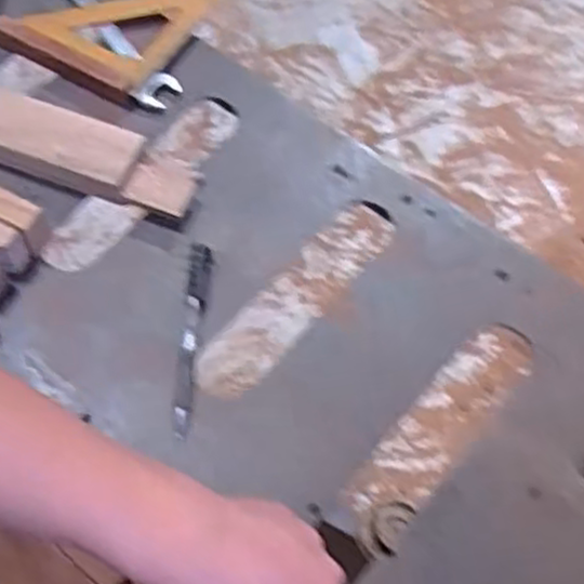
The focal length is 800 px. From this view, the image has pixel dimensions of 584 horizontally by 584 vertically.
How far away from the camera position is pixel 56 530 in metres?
0.319

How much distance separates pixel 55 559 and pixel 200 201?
271 mm

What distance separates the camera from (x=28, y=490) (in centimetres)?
31.2

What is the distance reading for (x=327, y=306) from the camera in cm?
56.3

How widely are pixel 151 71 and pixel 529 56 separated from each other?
4.338 feet

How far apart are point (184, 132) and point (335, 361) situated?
8.20 inches

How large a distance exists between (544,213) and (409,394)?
1.158 meters

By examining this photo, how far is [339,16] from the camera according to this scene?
5.853 ft

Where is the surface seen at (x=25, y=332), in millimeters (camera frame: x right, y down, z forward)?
(-180, 27, 524)

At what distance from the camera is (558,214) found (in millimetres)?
1595

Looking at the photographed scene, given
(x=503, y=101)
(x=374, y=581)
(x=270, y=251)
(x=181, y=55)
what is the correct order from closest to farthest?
(x=374, y=581), (x=270, y=251), (x=181, y=55), (x=503, y=101)

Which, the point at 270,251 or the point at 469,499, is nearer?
the point at 469,499

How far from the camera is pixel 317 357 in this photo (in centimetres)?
54.1

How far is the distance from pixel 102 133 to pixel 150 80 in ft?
0.237

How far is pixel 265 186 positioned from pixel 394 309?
0.440ft

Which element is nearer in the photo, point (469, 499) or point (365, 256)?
point (469, 499)

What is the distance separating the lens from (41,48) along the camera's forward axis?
2.022ft

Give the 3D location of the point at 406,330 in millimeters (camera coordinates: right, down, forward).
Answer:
(76, 26, 555)

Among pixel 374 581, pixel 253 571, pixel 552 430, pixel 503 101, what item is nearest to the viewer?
pixel 253 571

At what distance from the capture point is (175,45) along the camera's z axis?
0.634 meters

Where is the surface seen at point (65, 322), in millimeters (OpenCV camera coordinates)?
(-154, 21, 531)

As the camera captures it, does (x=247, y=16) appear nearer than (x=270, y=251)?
No

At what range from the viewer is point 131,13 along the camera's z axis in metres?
0.650
